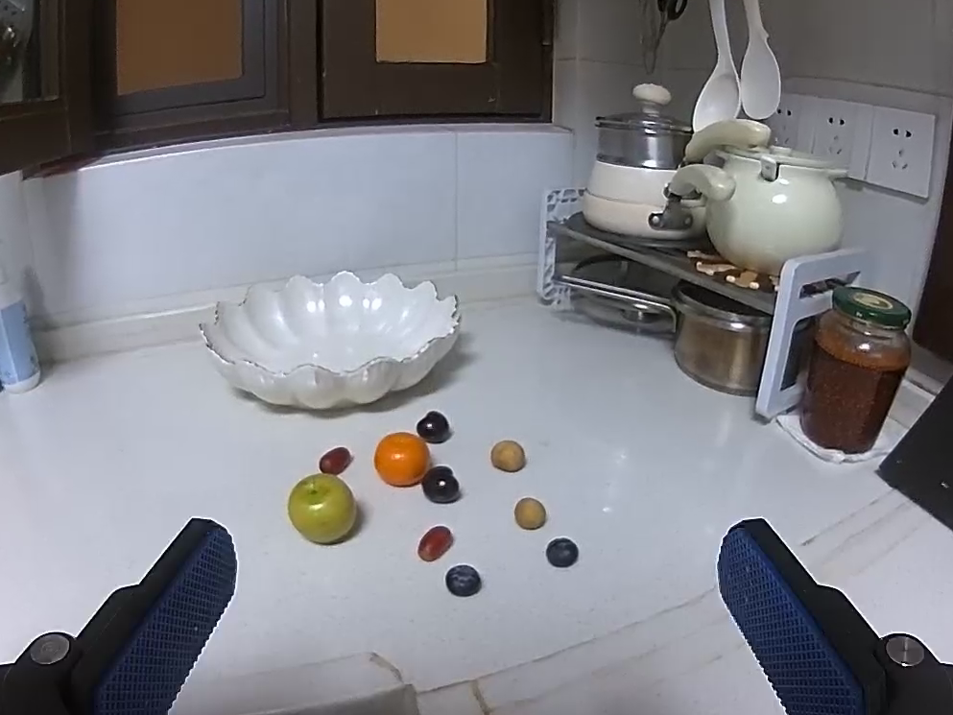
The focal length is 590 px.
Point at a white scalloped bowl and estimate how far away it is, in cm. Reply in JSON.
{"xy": [300, 342], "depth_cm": 69.4}
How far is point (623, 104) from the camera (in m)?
0.829
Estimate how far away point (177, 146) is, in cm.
67.1
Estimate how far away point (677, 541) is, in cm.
39.6
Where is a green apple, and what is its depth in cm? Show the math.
Pixel: (321, 507)
Endpoints: (297, 483), (347, 533)
Size in the image = sqrt((347 - 297)**2 + (533 - 483)**2) = 71 px
Real size ~ 4.9 cm
Depth = focal length * real size / size in the image = 590 * 4.9 / 71 = 40.7 cm
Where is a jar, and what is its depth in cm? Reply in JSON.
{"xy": [860, 355], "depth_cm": 44.6}
